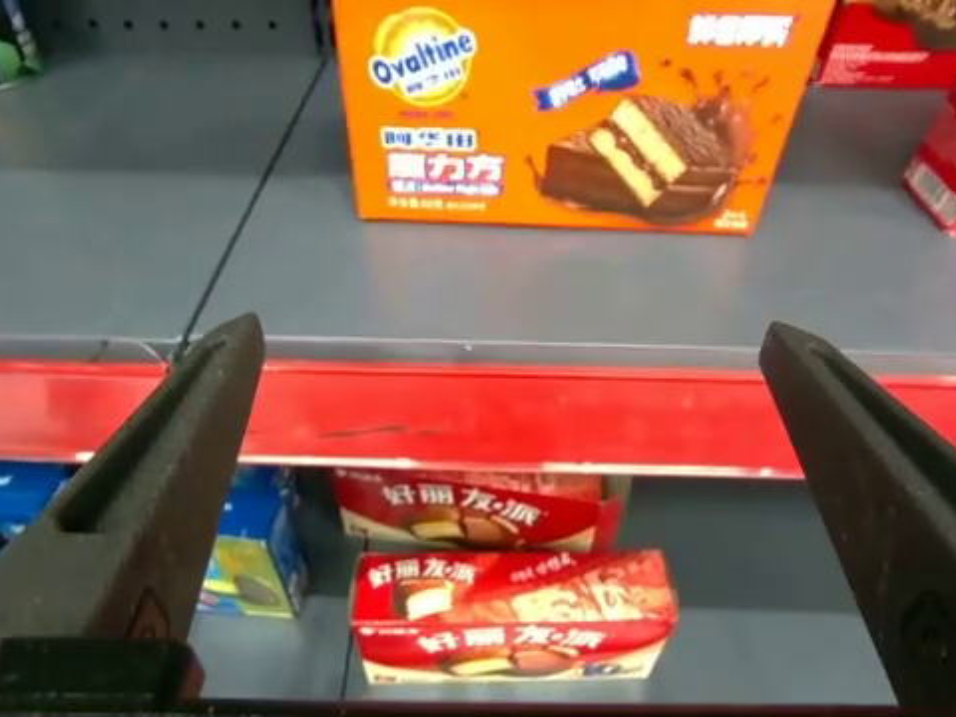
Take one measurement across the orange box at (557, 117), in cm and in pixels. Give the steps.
Physical size: about 17.8 cm
Edge pixels: (345, 117), (793, 117)
Size in the image = 793 - 345 = 448 px
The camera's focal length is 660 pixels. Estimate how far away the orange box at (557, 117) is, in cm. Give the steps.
Distance from the camera = focal length * physical size / size in the image = 660 * 17.8 / 448 = 26.2 cm
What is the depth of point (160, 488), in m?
0.08
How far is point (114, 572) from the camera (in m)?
0.07
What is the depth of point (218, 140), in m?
0.36
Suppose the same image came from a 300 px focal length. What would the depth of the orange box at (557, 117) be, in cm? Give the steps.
Distance from the camera = focal length * physical size / size in the image = 300 * 17.8 / 448 = 11.9 cm
